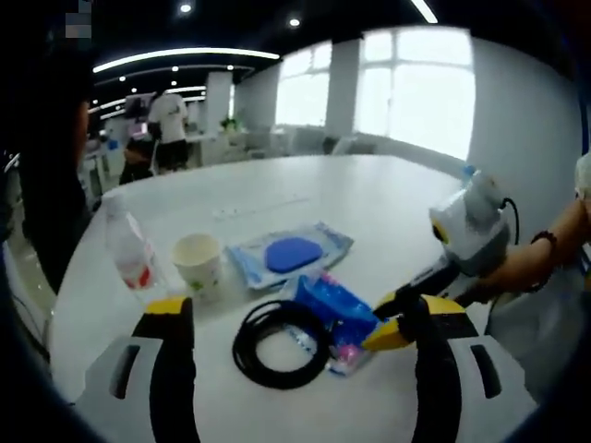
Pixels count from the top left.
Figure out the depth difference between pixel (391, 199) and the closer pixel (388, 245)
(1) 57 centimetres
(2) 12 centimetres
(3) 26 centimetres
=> 3
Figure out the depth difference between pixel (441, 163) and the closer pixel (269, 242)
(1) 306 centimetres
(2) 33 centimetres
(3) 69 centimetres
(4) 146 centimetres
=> 4
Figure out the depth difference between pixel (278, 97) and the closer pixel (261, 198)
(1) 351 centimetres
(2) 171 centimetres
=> 1
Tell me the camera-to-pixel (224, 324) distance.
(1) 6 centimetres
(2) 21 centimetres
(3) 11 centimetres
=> 2
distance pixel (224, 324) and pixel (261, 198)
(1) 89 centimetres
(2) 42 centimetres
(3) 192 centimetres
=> 2
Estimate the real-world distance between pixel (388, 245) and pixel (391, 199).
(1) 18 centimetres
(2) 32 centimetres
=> 2
